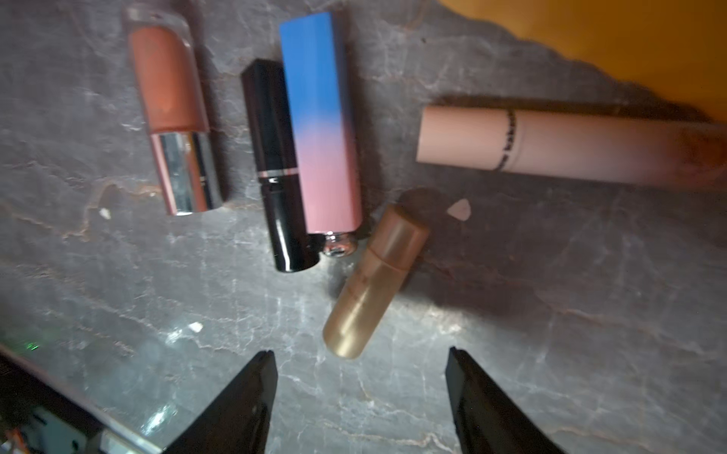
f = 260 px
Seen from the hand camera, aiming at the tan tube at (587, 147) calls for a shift up.
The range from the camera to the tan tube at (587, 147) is 3 inches.
